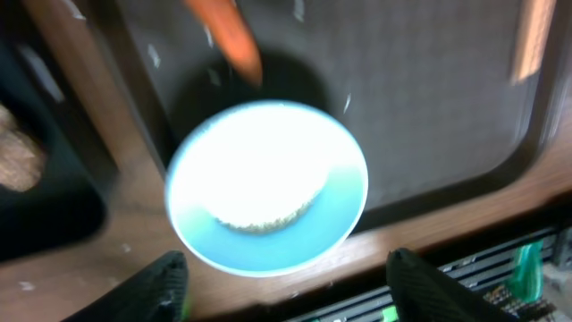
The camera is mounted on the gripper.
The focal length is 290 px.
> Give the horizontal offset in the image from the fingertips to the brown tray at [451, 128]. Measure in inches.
right by 5.2 in
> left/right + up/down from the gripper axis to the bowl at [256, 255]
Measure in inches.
left by 0.9 in, down by 3.2 in
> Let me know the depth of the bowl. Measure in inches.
about 8.3 in
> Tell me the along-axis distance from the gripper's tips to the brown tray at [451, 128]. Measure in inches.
about 5.9 in
